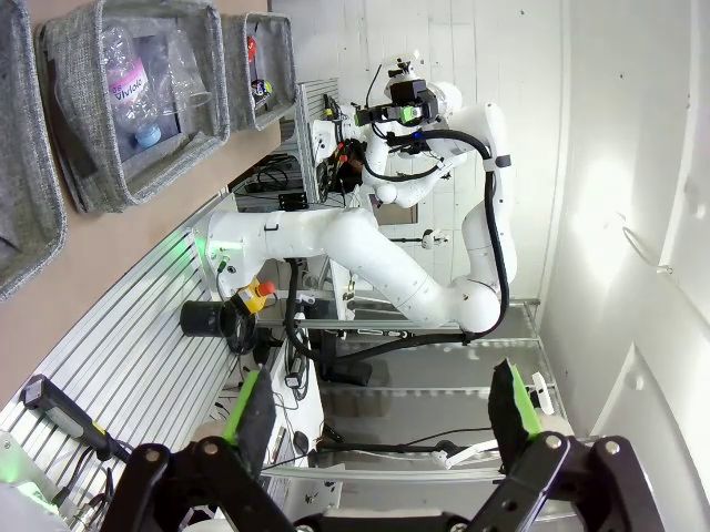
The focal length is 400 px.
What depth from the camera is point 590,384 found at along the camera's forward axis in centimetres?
269.3

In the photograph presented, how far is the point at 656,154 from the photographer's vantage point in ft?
5.865

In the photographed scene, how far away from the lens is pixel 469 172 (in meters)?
3.519

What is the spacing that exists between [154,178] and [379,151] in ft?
5.174

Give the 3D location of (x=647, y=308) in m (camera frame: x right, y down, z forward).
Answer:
(1.731, 0.213, 1.975)

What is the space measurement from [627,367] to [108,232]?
2.800 meters

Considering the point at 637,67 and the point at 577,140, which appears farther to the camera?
the point at 577,140

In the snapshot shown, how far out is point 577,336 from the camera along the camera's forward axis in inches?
118.69

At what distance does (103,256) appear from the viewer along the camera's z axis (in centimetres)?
40.2

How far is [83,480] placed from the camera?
0.451 meters

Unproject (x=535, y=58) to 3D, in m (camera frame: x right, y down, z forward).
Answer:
(1.572, -1.914, 2.990)

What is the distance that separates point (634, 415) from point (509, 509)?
2742 mm

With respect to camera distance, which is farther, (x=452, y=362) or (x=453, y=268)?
(x=453, y=268)

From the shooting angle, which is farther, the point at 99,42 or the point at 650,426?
the point at 650,426

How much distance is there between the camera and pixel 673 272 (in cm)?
172.0

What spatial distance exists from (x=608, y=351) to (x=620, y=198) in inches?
42.30

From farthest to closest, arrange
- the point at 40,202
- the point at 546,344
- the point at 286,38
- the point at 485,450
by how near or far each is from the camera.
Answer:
1. the point at 546,344
2. the point at 485,450
3. the point at 286,38
4. the point at 40,202

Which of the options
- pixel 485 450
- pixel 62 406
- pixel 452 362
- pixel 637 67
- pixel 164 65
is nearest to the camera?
pixel 62 406

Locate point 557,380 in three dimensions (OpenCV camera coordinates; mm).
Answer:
(1878, 1015, 3399)

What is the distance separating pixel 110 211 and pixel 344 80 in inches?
132.83

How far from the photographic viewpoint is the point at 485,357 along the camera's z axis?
3.516 metres

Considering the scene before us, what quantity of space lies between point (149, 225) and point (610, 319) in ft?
9.427

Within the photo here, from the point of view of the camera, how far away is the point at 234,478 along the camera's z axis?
86 mm
